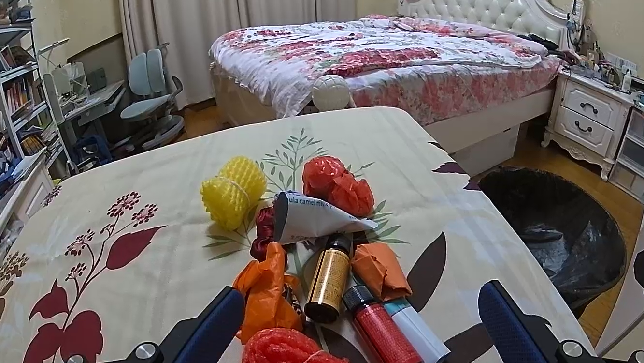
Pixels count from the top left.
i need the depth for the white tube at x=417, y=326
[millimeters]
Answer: 180 millimeters
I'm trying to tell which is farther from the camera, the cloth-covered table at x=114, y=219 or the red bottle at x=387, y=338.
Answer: the cloth-covered table
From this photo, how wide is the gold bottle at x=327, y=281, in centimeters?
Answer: 2.5 centimeters
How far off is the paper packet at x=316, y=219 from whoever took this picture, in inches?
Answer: 8.7 inches
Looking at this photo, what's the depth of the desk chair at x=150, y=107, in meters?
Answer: 1.777 meters
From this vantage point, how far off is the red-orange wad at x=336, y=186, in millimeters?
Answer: 264 millimeters
